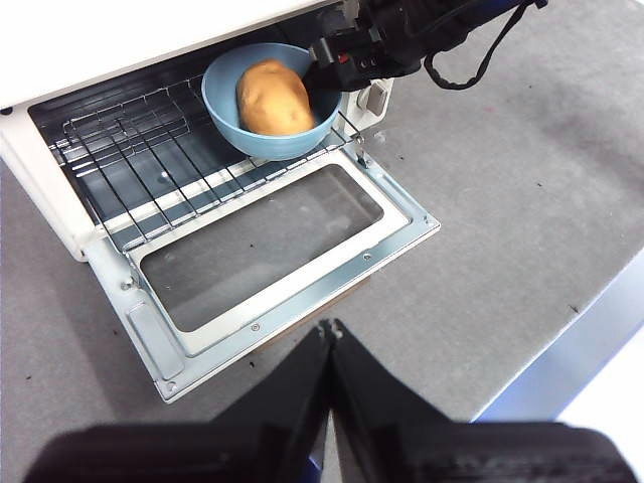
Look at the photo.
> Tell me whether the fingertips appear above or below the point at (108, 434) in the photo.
The fingertips appear above the point at (108, 434) in the photo.
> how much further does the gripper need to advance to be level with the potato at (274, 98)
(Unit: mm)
Depth-wise, along the approach, the potato at (274, 98) lies in front of the fingers by 305 millimetres.
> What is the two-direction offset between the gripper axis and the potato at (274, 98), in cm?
Aligning the claw with the potato at (274, 98) in the gripper's frame takes 4.8 centimetres left and 4.9 centimetres up.
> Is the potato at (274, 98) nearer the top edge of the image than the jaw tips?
Yes.
